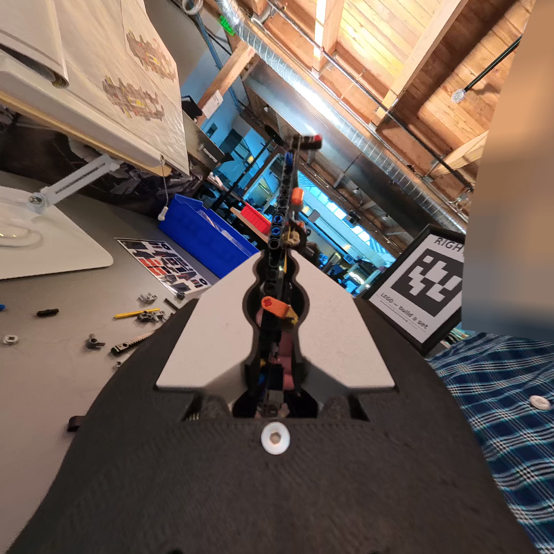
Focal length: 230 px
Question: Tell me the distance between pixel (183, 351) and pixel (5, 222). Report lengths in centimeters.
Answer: approximately 35.6 cm

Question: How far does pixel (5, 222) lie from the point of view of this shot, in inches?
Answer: approximately 10.6 in

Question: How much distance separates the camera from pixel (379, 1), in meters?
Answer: approximately 2.552 m

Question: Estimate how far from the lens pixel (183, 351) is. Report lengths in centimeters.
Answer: approximately 7.2 cm

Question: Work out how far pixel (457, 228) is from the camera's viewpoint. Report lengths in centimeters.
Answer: approximately 364.2 cm

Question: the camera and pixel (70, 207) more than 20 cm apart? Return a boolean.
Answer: true

